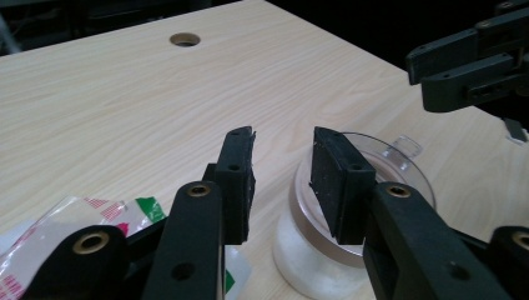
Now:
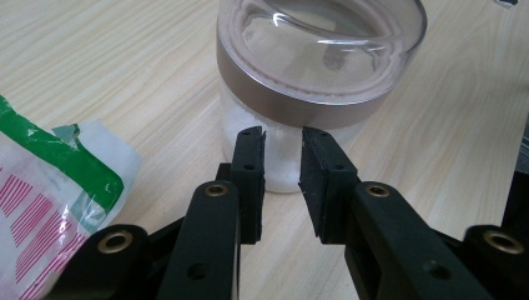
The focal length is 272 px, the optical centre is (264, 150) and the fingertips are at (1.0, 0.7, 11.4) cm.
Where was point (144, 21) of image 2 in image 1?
[222, 129]
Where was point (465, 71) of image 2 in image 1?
[482, 199]
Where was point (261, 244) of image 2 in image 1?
out of view
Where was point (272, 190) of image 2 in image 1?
[306, 294]
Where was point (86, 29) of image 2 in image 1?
[181, 131]
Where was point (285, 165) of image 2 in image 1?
[319, 277]
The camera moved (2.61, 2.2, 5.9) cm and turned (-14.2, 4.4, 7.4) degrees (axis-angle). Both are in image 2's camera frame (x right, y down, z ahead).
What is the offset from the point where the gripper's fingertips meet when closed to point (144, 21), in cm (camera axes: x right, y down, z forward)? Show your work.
In image 1: (222, 129)
Lens distortion: small
With the camera's turn undone = (222, 129) rotated by (14.2, -4.4, -7.4) degrees = (191, 65)
Parallax in x = 191 - 144 = 47 px
Pixels from centre = 191 - 264 = -73 px
Depth = (focal length * move right - pixels from centre * move ahead) / parallax = (272 * 2.61 - (-73) * 5.9) / 47 = (709.92 - (-430.7)) / 47 = 1140.62 / 47 = 24.3 cm
Right of the camera ~ -10.9 cm
Down from the camera ~ -11.6 cm
Offset = (right, down, depth) - fingertips = (-10.9, -11.6, 24.3) - (1.0, 0.7, 11.4) = (-11.9, -12.3, 12.9) cm
Would closing now pinch that exact spot? no
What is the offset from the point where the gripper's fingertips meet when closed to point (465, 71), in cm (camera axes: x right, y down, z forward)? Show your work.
In image 1: (482, 199)
Lens distortion: small
With the camera's turn undone = (482, 199) rotated by (14.2, -4.4, -7.4) degrees = (449, 105)
Parallax in y = 105 - 71 = 34 px
Pixels from centre = 105 - 150 = -45 px
Depth = (focal length * move down - pixels from centre * move ahead) / parallax = (272 * 2.2 - (-45) * 5.9) / 34 = (598.4 - (-265.5)) / 34 = 863.9 / 34 = 25.4 cm
Right of the camera ~ 19.1 cm
Down from the camera ~ -7.4 cm
Offset = (right, down, depth) - fingertips = (19.1, -7.4, 25.4) - (1.0, 0.7, 11.4) = (18.1, -8.1, 14.0) cm
Would closing now pinch that exact spot? no
